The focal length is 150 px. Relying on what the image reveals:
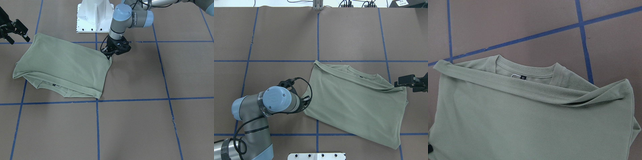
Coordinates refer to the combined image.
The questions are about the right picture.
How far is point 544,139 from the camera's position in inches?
14.07

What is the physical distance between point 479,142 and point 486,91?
0.14 meters

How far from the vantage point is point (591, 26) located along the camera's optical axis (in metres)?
0.35

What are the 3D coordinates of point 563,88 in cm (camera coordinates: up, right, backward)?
(-2.1, 6.4, -35.5)

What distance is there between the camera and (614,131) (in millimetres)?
315

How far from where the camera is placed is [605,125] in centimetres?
32.1

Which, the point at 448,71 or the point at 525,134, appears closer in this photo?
the point at 525,134

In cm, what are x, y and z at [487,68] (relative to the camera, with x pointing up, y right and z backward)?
(3.2, -13.4, -43.0)

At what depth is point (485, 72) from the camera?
42.9cm

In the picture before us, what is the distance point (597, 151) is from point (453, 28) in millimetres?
527

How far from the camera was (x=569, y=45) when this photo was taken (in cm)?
36.3

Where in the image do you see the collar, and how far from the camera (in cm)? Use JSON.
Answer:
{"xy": [528, 72], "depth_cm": 38.9}

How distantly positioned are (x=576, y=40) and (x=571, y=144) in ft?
0.77

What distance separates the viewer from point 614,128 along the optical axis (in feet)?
1.04

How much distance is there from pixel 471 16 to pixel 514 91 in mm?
274

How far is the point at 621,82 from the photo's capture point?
0.31 m

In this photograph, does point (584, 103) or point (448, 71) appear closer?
point (584, 103)

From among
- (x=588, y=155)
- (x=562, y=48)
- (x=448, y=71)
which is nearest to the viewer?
(x=588, y=155)
